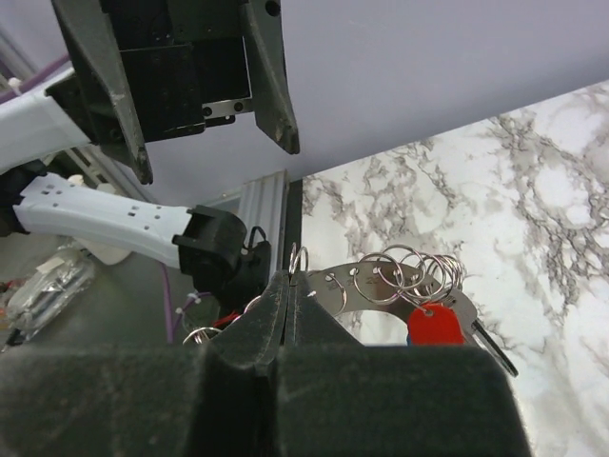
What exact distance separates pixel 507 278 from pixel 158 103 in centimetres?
38.6

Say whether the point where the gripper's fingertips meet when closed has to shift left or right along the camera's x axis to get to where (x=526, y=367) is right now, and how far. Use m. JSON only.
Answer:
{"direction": "right", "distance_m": 0.210}

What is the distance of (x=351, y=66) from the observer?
0.597 metres

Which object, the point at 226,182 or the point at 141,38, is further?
the point at 226,182

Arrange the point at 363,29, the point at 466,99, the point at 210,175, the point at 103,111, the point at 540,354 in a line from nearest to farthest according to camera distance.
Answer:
the point at 103,111 < the point at 540,354 < the point at 363,29 < the point at 466,99 < the point at 210,175

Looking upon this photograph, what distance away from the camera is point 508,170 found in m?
0.519

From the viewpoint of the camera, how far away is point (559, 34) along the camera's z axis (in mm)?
562

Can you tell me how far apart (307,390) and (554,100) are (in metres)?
0.711

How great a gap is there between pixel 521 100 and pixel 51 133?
678 millimetres

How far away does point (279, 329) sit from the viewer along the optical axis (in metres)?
0.088

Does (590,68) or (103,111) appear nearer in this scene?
(103,111)

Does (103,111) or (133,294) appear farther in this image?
(133,294)

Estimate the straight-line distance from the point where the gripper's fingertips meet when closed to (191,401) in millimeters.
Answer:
115

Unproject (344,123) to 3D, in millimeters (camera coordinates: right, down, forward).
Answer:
(67, -191, 665)

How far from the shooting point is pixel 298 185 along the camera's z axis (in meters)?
0.706

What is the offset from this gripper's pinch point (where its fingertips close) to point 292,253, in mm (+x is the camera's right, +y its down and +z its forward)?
(-16, 15, 411)

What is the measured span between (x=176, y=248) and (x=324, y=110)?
364 mm

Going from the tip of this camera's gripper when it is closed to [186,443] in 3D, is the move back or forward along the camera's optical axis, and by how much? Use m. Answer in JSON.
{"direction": "back", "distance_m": 0.117}

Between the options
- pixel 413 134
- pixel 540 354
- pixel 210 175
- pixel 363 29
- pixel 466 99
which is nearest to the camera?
pixel 540 354

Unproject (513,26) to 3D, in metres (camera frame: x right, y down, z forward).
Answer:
(0.310, -0.306, 0.554)

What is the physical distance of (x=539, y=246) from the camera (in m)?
0.422

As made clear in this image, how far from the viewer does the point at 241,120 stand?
67.0 centimetres

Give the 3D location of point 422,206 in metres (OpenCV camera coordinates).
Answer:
(0.165, -0.035, 0.537)

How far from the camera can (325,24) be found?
1.818 feet

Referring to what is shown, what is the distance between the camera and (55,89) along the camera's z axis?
0.977 feet

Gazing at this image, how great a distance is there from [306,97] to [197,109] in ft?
1.457

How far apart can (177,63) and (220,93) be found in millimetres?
31
